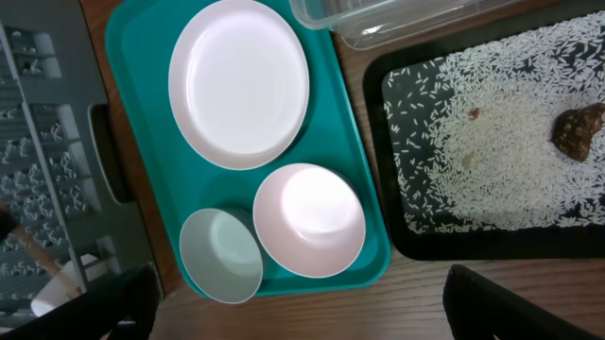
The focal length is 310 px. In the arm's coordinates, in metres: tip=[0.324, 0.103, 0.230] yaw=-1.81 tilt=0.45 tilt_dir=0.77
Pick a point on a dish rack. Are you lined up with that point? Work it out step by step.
Dish rack: at (63, 193)
Spot straight below the gripper: (389, 161)
Gap right in the picture ≈ -0.393 m
Gap up in the picture ≈ -0.056 m
Picture right, in the arm's axes = (cos(yaw), sin(yaw)) = (cos(-1.81), sin(-1.81)) = (-0.237, -0.972)
Picture up, in the arm's axes = (-sin(yaw), cos(yaw)) = (0.972, -0.237)
Move = gap right × picture right + gap up × picture up = -0.393 × (-0.237, -0.972) + (-0.056) × (0.972, -0.237) = (0.039, 0.395) m
Target = tip + move = (0.324, 0.103) + (0.039, 0.395) = (0.363, 0.498) m
Distance to move = √(0.039² + 0.395²) = 0.397 m
Lined up (within 0.02 m)? 0.397 ≥ 0.02, so no
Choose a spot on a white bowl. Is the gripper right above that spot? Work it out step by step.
White bowl: at (309, 220)
Spot straight below the gripper: (389, 161)
Gap right in the picture ≈ -0.084 m
Gap up in the picture ≈ -0.074 m
Picture right, in the arm's axes = (cos(yaw), sin(yaw)) = (cos(-1.81), sin(-1.81)) = (-0.237, -0.972)
Picture up, in the arm's axes = (-sin(yaw), cos(yaw)) = (0.972, -0.237)
Move = gap right × picture right + gap up × picture up = -0.084 × (-0.237, -0.972) + (-0.074) × (0.972, -0.237) = (-0.052, 0.099) m
Target = tip + move = (0.324, 0.103) + (-0.052, 0.099) = (0.272, 0.202) m
Distance to move = √((-0.052)² + 0.099²) = 0.112 m
Lined up (within 0.02 m)? 0.112 ≥ 0.02, so no
